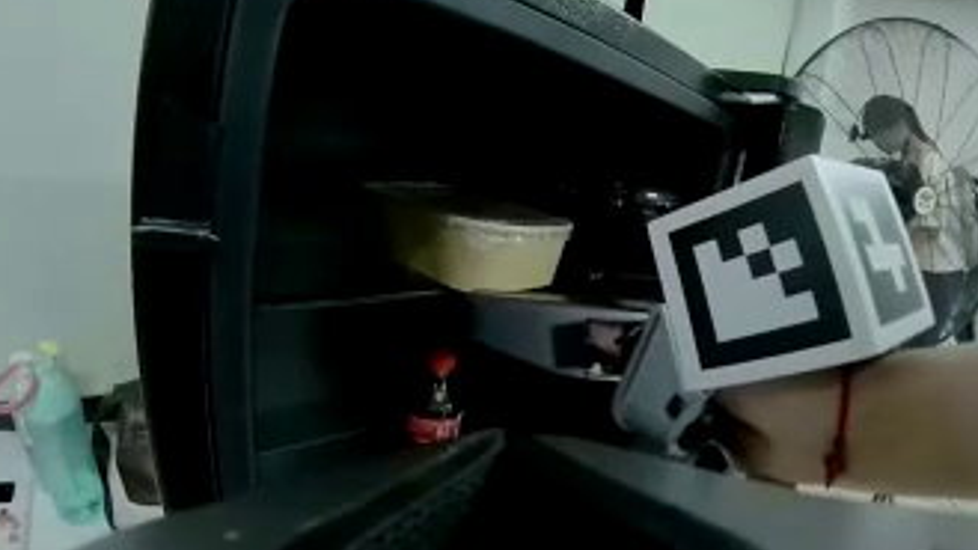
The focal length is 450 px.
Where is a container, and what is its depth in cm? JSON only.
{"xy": [483, 242], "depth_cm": 27.2}
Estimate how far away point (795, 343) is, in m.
0.114
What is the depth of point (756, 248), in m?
0.127
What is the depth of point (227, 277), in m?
0.119
